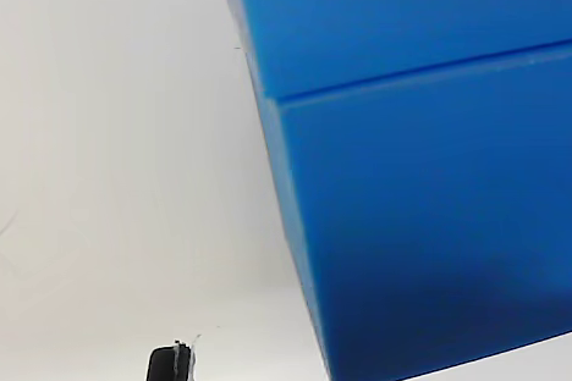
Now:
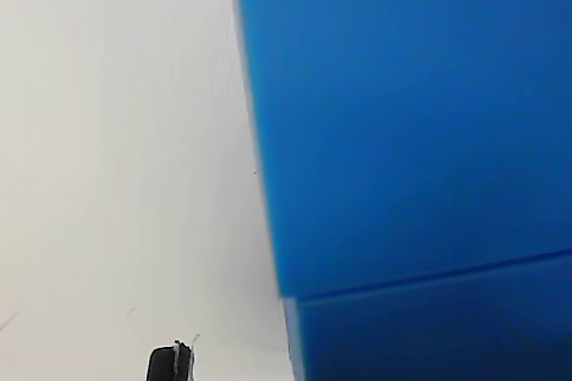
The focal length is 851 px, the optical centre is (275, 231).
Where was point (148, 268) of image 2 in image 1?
[139, 160]
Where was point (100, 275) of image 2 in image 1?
[93, 172]
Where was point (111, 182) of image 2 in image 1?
[100, 76]
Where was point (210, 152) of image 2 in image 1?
[192, 39]
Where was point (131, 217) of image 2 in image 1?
[120, 110]
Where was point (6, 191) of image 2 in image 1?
[1, 94]
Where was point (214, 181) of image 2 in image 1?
[197, 68]
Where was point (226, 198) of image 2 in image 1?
[209, 84]
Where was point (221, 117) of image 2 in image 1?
[200, 6]
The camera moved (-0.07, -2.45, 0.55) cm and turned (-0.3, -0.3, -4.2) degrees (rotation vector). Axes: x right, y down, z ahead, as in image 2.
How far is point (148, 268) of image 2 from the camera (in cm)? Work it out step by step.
Same point in image 1: (139, 160)
Lens distortion: small
With the camera's turn undone = (139, 160) rotated by (0.3, 0.3, 4.2) degrees = (149, 146)
Shift in y = 146 - 268 = -122 px
Pixels from centre = 146 - 231 = -85 px
Depth = (focal length · move down - pixels from centre · move ahead) / shift = (851 · (-2.45) - (-85) · 0.55) / (-122) = (-2084.95 - (-46.75)) / (-122) = -2038.2 / (-122) = 16.7 cm
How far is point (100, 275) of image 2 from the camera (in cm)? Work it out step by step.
Same point in image 1: (93, 172)
Lens distortion: small
With the camera's turn undone = (93, 172) rotated by (0.3, 0.3, 4.2) degrees = (103, 155)
Shift in y = 155 - 275 = -120 px
Pixels from centre = 155 - 231 = -76 px
Depth = (focal length · move down - pixels from centre · move ahead) / shift = (851 · (-2.45) - (-76) · 0.55) / (-120) = (-2084.95 - (-41.8)) / (-120) = -2043.15 / (-120) = 17.0 cm
